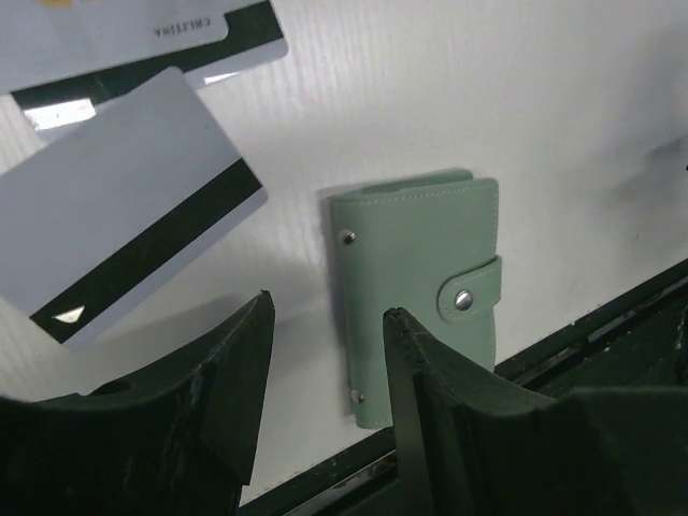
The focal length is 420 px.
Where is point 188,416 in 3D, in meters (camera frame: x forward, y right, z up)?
(0.072, -0.027, -0.026)

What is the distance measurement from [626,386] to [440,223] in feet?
0.761

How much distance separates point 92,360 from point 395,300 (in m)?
0.114

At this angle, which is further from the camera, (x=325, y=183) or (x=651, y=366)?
(x=651, y=366)

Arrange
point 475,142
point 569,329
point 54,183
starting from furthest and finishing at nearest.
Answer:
point 569,329, point 475,142, point 54,183

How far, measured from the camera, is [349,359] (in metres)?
0.183

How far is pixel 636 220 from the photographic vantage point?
270mm

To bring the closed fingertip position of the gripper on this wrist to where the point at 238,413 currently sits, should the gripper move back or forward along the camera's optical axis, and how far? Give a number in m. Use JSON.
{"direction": "back", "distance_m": 0.045}

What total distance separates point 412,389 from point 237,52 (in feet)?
0.407

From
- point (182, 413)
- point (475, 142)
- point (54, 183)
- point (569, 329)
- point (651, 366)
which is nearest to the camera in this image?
point (182, 413)

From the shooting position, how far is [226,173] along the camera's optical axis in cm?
14.9

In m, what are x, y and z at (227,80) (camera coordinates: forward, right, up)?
(0.144, -0.041, 0.063)

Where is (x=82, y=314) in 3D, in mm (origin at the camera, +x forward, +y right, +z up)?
(137, -87, -17)

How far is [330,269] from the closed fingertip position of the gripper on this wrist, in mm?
31

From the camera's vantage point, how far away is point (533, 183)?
220mm

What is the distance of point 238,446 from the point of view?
104mm

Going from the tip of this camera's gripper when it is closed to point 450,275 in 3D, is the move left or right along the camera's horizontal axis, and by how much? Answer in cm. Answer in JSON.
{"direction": "right", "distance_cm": 5.3}

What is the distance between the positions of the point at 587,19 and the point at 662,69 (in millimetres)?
76

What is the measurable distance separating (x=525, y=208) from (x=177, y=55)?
17.6cm

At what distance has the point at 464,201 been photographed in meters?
0.183

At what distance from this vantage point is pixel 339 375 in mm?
187

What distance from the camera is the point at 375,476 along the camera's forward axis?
0.698ft

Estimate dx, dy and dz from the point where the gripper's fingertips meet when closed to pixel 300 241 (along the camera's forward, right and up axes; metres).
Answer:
(0.018, -0.012, 0.027)

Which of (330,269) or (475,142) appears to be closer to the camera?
(330,269)

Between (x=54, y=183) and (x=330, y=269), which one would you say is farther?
(x=330, y=269)

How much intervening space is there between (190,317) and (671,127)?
30.8cm

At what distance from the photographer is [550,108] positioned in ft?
0.707
